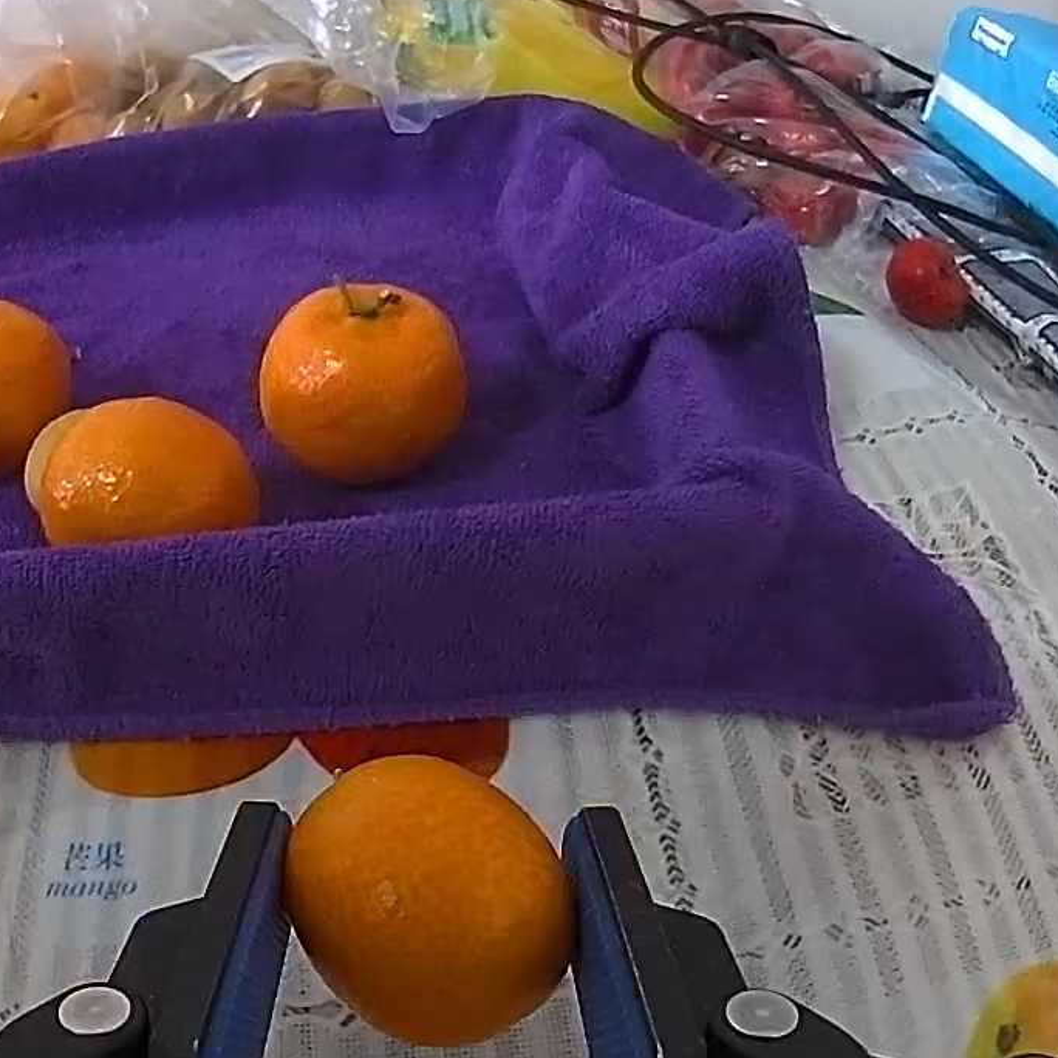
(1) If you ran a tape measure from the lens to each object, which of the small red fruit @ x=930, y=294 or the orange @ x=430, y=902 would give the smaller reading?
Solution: the orange
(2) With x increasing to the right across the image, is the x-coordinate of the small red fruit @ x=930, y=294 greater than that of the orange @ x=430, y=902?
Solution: yes
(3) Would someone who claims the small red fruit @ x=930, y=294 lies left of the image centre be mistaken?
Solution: yes
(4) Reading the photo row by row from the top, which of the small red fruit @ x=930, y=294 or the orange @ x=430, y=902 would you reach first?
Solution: the small red fruit
